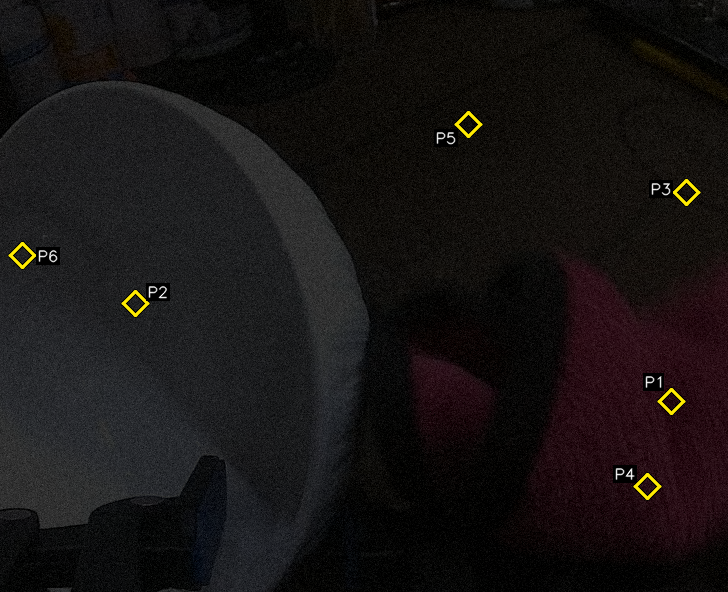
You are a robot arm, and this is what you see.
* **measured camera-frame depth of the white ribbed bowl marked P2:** 6 in
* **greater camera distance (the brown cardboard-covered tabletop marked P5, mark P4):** The brown cardboard-covered tabletop marked P5
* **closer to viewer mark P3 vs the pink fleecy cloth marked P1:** The pink fleecy cloth marked P1
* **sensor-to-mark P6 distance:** 5 in
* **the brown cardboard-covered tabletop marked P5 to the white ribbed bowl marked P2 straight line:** 8 in
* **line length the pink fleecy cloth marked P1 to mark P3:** 9 in
